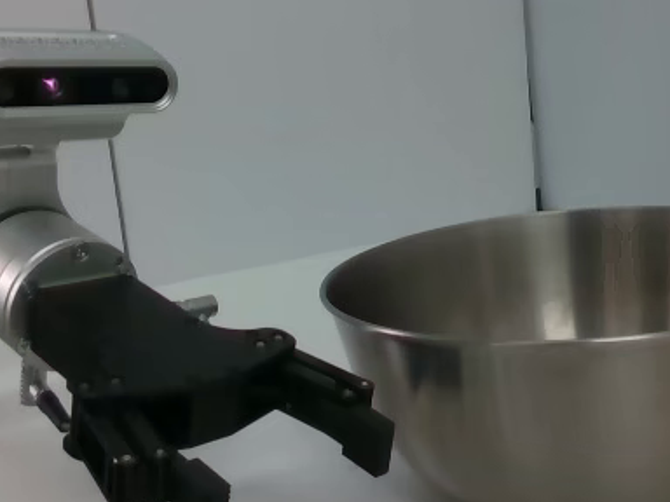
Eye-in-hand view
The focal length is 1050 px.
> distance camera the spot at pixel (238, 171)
893 mm from the camera.
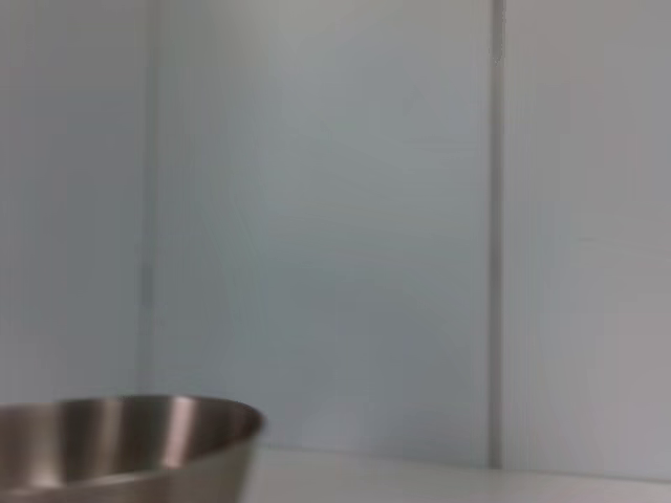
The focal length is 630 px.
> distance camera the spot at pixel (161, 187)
723 mm from the camera.
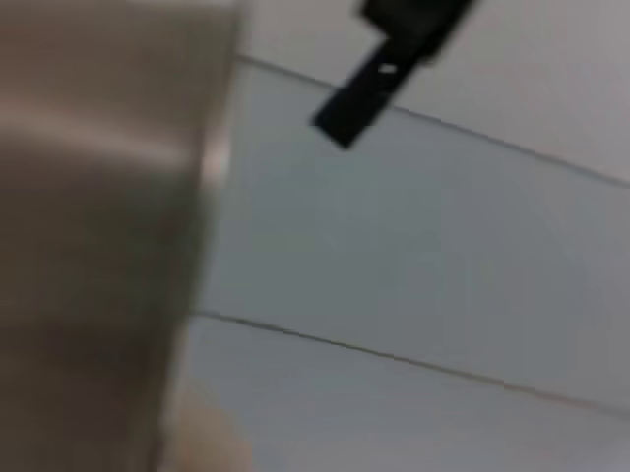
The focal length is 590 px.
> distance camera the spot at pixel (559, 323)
644 mm from the camera.
